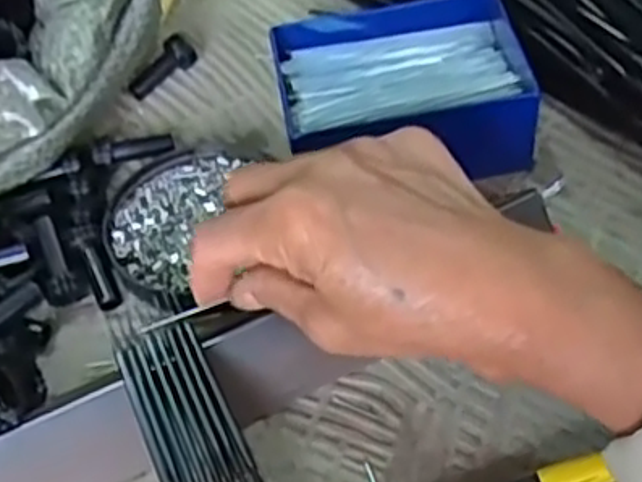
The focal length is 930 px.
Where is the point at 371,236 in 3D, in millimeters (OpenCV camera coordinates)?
(15, -1, 284)

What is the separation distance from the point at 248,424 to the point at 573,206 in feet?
0.570

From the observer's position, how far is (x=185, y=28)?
0.522 metres

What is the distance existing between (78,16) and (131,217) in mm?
86

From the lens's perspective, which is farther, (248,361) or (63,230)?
(63,230)

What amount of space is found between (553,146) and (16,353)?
0.834ft

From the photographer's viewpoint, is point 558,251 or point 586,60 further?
point 586,60

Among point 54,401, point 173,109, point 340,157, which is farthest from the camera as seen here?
point 173,109

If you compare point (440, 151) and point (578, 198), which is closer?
point (440, 151)

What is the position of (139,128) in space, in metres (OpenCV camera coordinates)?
(-0.090, -0.056, 0.472)

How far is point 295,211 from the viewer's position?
287 millimetres

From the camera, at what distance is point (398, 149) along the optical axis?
31.3 cm

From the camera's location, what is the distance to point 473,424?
1.125 feet

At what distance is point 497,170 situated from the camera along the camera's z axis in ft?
1.385

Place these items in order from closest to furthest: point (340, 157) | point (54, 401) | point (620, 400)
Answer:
point (620, 400) → point (340, 157) → point (54, 401)

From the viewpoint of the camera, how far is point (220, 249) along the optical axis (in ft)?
1.023

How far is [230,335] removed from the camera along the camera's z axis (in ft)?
1.152

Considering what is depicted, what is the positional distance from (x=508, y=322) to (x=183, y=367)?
12.8 cm

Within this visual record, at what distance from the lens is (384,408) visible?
13.86 inches

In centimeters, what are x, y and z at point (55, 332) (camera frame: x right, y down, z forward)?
(-11.1, 3.8, 39.4)

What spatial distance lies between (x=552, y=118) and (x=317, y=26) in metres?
0.122

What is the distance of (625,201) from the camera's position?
408mm

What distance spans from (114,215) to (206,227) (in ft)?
0.378
